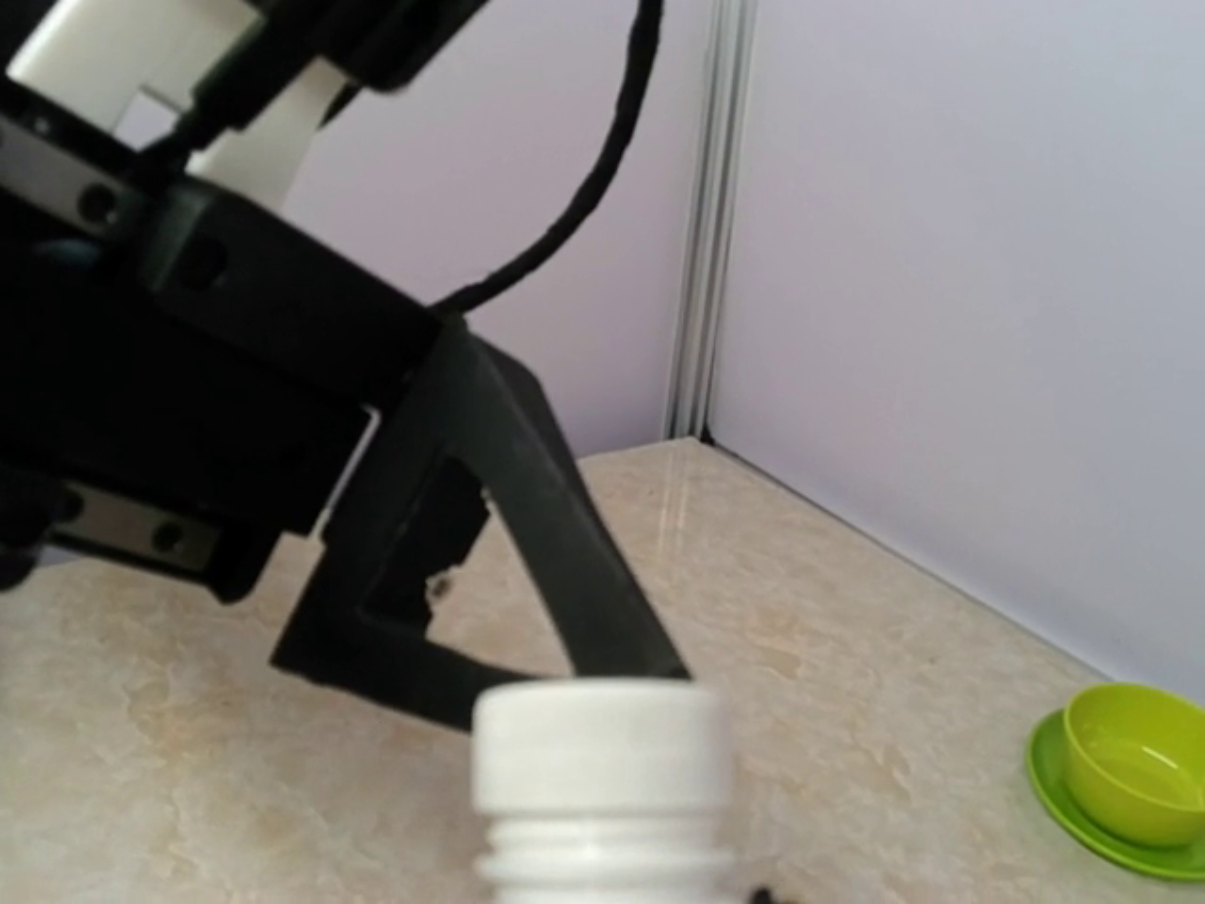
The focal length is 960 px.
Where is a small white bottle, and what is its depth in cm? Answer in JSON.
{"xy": [599, 773], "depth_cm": 8.0}
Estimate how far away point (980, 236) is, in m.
0.709
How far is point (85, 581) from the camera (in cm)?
64.5
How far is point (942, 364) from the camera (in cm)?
76.1
